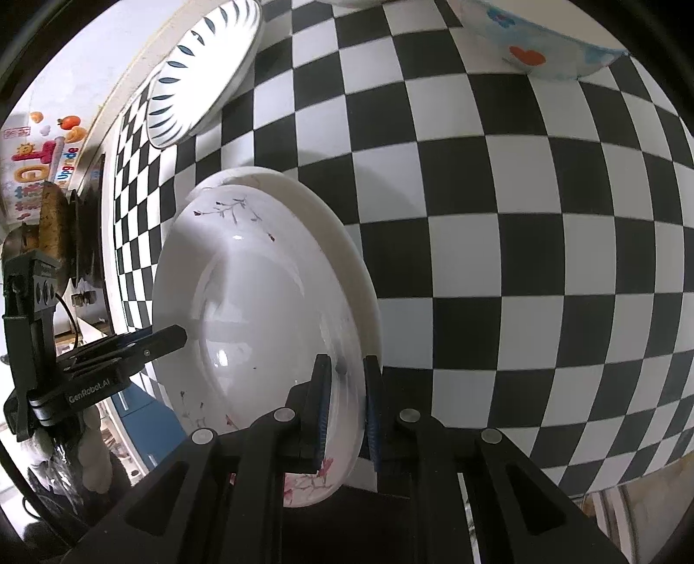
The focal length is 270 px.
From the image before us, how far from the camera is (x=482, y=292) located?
136 mm

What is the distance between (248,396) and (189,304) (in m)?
0.083

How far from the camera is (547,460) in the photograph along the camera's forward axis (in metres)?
0.123

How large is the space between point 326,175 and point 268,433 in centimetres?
14.8

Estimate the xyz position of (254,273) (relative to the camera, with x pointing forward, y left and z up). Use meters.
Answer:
(0.158, 0.057, 0.005)

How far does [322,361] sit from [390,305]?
0.223ft

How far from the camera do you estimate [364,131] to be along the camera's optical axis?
0.483ft

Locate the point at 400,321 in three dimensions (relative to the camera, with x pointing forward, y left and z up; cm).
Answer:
(15.7, -3.2, -2.4)

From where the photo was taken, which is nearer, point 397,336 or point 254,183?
point 254,183

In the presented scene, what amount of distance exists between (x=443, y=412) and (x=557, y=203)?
14.7 centimetres

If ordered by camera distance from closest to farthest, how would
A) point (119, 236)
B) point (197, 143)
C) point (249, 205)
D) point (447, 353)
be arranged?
point (249, 205), point (447, 353), point (197, 143), point (119, 236)

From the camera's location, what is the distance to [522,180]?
4.59 inches

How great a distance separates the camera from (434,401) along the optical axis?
155 millimetres

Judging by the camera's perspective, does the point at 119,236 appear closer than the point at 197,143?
No

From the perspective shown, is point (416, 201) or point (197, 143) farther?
point (197, 143)

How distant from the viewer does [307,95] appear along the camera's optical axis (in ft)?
0.516

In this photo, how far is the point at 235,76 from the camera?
0.152 meters

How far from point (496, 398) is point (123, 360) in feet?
0.793

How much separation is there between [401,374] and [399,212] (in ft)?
0.328

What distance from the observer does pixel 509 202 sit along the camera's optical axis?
12.2 cm

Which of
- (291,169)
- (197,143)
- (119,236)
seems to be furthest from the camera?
(119,236)

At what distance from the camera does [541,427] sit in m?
0.126

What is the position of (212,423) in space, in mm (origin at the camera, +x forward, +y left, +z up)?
(177, 110, -114)
